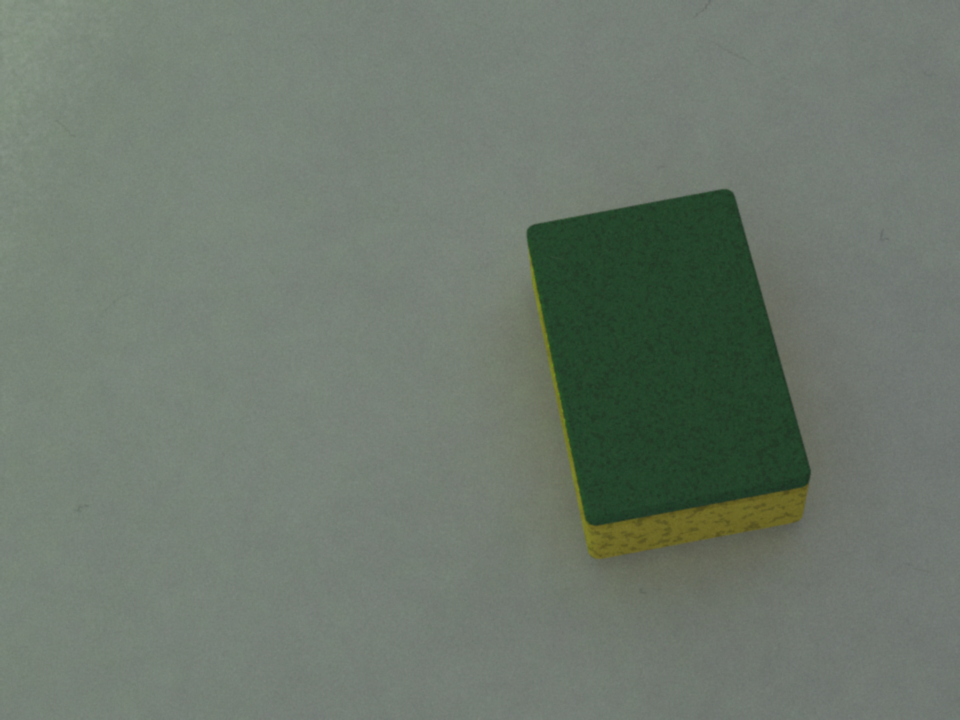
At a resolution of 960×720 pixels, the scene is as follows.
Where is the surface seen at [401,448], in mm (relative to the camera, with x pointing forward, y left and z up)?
(557, 24, -27)

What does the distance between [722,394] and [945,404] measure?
0.254 feet

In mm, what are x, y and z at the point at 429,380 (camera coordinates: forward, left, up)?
(567, 16, -6)

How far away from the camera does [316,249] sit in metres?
0.593

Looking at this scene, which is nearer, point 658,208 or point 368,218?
point 658,208

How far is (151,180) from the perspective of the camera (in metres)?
0.612

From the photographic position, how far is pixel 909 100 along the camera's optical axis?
1.970ft

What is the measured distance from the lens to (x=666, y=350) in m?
0.528

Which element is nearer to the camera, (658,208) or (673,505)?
(673,505)

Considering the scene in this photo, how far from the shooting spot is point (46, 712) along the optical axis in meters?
0.528

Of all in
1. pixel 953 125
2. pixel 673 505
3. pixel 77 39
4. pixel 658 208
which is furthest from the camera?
pixel 77 39

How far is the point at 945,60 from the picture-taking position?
60.7 centimetres

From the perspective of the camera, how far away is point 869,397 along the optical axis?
552 mm

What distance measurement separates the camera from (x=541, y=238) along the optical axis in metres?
0.549

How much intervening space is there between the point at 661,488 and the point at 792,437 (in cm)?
4.0

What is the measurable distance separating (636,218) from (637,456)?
0.080 meters

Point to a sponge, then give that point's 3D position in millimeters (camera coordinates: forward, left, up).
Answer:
[666,375], at (524, -54, -5)

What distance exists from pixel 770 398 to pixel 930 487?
2.38 inches
